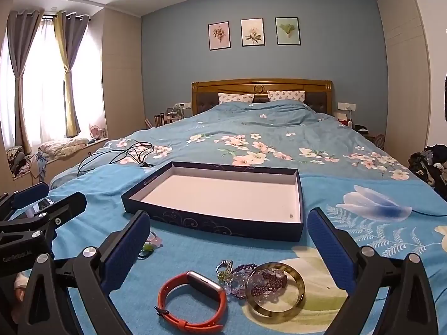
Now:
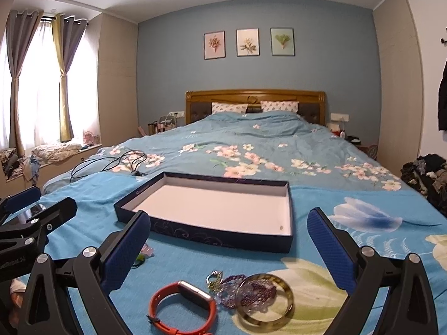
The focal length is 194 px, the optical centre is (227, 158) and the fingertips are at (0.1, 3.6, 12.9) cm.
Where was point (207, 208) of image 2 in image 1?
[216, 197]
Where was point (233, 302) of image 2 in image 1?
[243, 292]
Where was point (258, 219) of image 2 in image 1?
[268, 207]
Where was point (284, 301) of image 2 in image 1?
[295, 291]
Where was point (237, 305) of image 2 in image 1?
[248, 295]
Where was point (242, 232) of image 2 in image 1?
[251, 220]
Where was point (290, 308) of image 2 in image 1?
[301, 298]
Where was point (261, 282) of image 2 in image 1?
[271, 272]
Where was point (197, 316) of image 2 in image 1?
[206, 307]
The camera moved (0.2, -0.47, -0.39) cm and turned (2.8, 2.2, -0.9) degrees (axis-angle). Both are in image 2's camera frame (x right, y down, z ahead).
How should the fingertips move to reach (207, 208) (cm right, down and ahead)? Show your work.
Match in image 1: (216, 197)
Lens distortion: small
Without the rotation = (216, 197) rotated by (-2.8, -2.2, 0.9) degrees = (208, 207)
Parallax in x = 208 - 207 = 1 px, too small to triangulate
Depth ≈ 35.8 cm
Right of the camera ≈ -3.9 cm
Down from the camera ≈ 9.5 cm
Offset = (right, down, depth) - fingertips = (-3.9, 9.5, 35.8) - (0.1, 3.6, 12.9) = (-4.0, 5.9, 22.9) cm
Is that point where the fingertips would close? no
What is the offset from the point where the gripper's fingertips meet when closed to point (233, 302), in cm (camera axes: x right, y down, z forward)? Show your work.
Match in image 1: (243, 292)
Lens distortion: too large to triangulate
Depth ≈ 15.9 cm
Right of the camera ≈ 0.6 cm
Down from the camera ≈ 14.8 cm
Offset = (right, down, depth) - fingertips = (0.6, 14.8, 15.9) - (0.1, 3.6, 12.9) = (0.5, 11.2, 3.0) cm
Is that point where the fingertips would close? no
